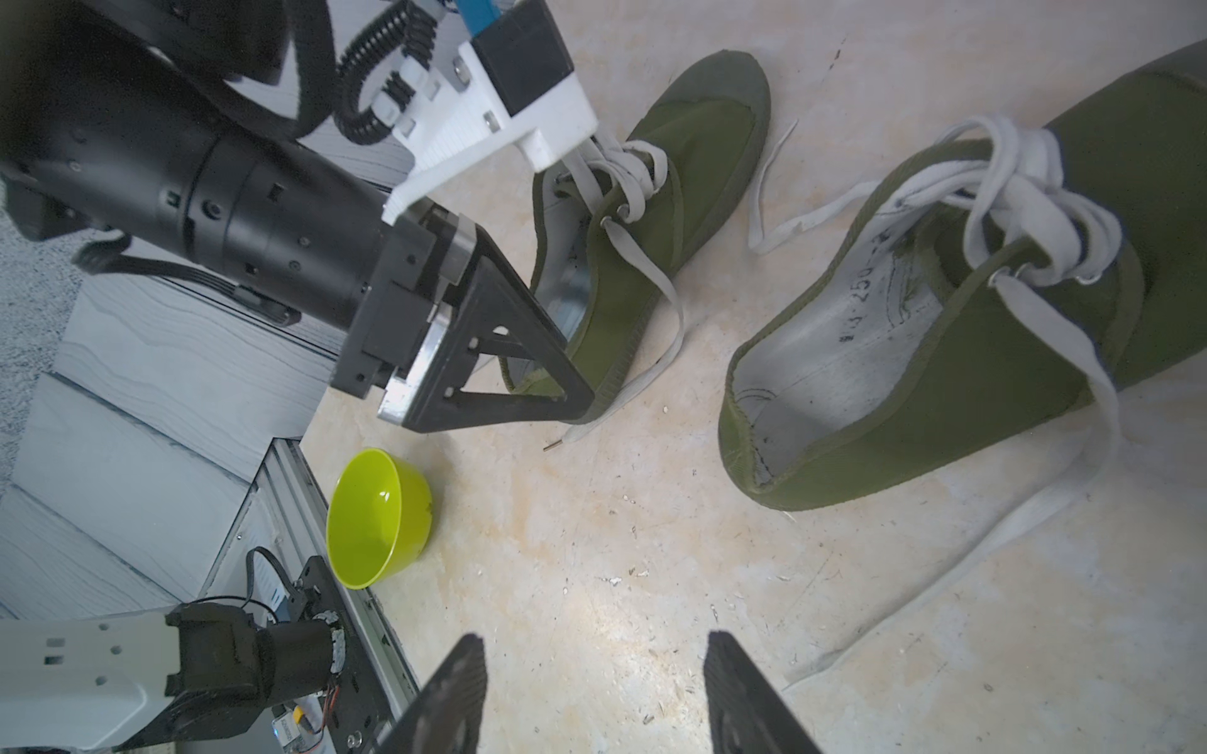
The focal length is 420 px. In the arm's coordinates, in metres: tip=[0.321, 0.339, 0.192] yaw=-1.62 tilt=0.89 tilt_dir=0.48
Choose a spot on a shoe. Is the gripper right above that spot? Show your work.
Shoe: at (630, 205)
Spot straight below the gripper: (764, 569)
Gap right in the image ~ -0.040 m
Gap up in the image ~ 0.190 m
Image right, in the arm's axes = (cos(yaw), sin(yaw)) = (cos(-1.62), sin(-1.62)) = (-0.049, -0.999)
Image up, in the arm's axes = (-sin(yaw), cos(yaw)) = (0.999, -0.049)
Move = gap right * image right + gap up * image up = -0.040 * (-0.049, -0.999) + 0.190 * (0.999, -0.049) = (0.192, 0.031) m
Target = tip + move = (0.321, 0.339) + (0.192, 0.031) = (0.513, 0.370) m
Length of the move = sqrt(0.192**2 + 0.031**2) = 0.194 m
Lined up (within 0.02 m)? 0.194 >= 0.02, so no
